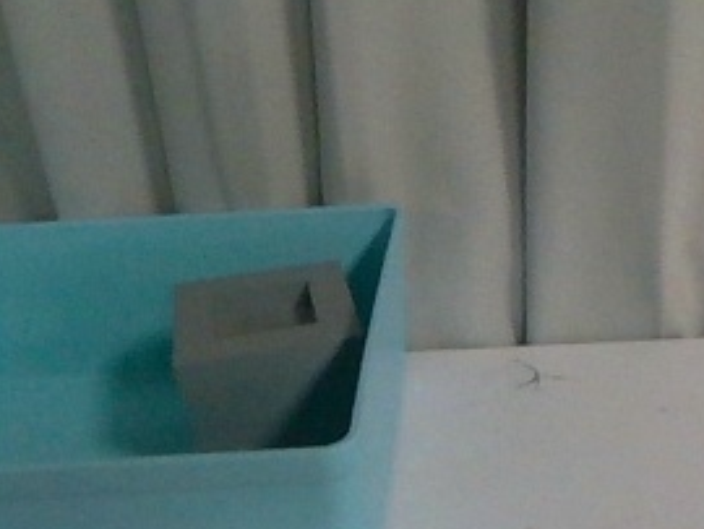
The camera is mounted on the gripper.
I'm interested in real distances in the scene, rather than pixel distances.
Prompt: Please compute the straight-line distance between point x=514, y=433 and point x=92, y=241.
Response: 26.6 cm

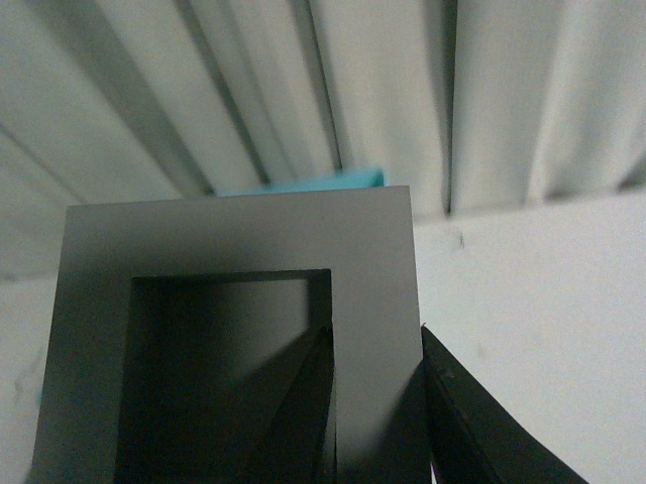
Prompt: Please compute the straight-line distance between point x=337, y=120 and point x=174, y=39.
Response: 16.2 cm

